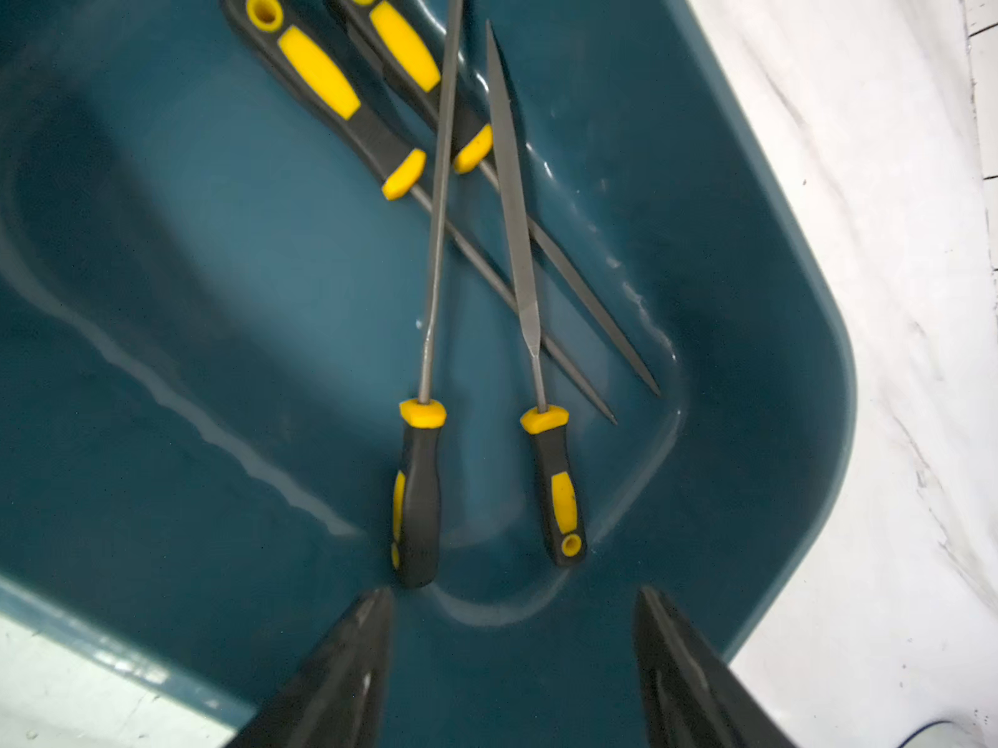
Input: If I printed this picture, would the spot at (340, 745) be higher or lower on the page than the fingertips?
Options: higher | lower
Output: lower
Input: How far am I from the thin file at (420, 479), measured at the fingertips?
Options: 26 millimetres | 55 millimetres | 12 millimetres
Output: 55 millimetres
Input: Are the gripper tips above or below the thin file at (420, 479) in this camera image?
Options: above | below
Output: below
